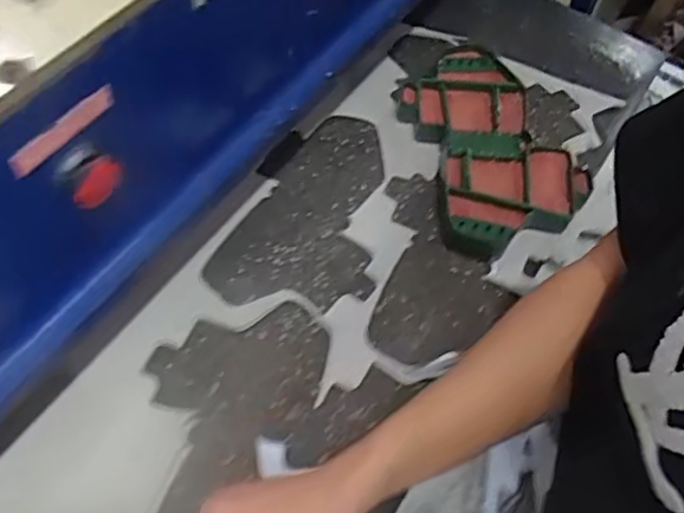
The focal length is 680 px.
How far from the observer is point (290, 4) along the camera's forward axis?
0.622 m

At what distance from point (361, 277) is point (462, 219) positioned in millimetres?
129

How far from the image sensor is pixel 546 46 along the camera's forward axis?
99.9 centimetres

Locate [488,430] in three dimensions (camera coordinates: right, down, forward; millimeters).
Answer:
(98, 117, 458)

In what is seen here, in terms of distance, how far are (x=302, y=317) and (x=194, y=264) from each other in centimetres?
12.6

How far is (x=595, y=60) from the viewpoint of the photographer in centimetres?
98.6

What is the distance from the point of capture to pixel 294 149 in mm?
832

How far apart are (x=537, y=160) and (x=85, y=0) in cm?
54.4

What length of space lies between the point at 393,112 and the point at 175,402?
0.465m

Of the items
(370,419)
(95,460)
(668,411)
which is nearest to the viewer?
(668,411)

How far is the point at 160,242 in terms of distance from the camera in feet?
1.947

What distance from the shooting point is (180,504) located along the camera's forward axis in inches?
23.28

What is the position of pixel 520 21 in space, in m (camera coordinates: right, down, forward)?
(0.271, -0.357, 1.036)

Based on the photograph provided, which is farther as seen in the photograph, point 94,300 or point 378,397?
point 378,397

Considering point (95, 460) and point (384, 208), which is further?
point (384, 208)

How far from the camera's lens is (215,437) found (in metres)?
0.627

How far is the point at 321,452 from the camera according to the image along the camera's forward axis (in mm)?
634

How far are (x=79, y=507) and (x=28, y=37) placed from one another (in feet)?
1.230

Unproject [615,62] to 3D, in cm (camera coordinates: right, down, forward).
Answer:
(39.8, -28.3, 98.9)

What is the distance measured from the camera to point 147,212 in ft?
1.905

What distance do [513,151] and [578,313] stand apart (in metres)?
0.403

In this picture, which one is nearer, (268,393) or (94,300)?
(94,300)

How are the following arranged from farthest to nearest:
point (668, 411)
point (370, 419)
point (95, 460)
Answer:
point (370, 419)
point (95, 460)
point (668, 411)
